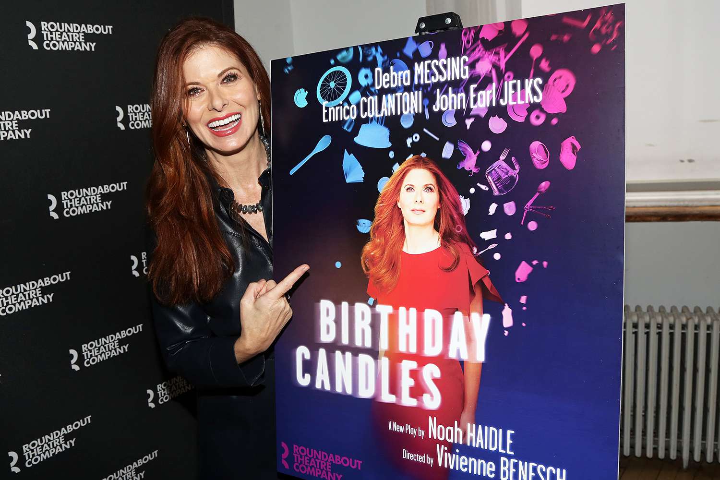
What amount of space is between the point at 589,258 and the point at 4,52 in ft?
5.66

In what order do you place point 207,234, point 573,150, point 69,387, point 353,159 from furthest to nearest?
point 69,387, point 207,234, point 353,159, point 573,150

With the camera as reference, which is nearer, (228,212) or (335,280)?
(335,280)

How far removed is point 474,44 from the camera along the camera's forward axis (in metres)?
0.95

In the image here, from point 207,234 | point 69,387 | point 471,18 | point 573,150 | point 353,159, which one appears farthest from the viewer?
point 471,18

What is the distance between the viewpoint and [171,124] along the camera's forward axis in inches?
49.4

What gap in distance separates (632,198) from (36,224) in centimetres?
233

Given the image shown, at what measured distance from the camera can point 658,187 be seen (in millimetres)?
2547

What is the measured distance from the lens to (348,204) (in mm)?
1072

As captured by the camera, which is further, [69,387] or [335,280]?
[69,387]

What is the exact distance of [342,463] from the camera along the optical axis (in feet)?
3.65

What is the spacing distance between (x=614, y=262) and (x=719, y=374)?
95.7 inches

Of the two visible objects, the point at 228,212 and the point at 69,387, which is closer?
the point at 228,212

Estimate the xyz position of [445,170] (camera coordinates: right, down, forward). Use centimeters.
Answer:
(15, -12, 96)

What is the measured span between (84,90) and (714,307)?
293cm

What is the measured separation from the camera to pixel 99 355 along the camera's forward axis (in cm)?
198

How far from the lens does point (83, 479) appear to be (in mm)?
1937

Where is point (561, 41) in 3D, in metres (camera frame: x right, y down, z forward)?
(0.31, -0.31, 0.87)

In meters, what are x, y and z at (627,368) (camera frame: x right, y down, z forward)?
(1.30, 0.63, 2.75)

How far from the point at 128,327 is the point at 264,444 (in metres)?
0.98

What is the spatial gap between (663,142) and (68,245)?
8.33 ft

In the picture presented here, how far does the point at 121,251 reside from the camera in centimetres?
206

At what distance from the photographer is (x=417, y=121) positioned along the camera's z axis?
0.99 m
